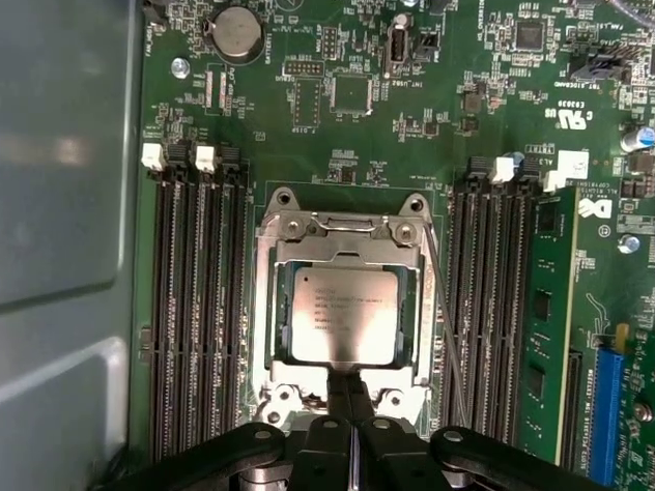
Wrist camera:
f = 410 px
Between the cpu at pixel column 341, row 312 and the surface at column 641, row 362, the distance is 11.9 centimetres.
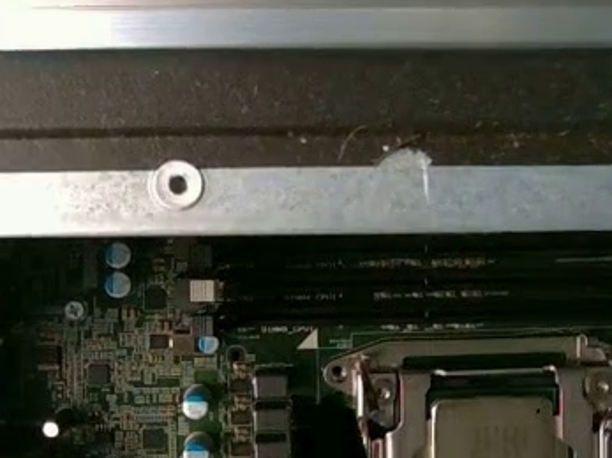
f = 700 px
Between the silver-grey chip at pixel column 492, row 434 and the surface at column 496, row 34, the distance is 13.6 centimetres.
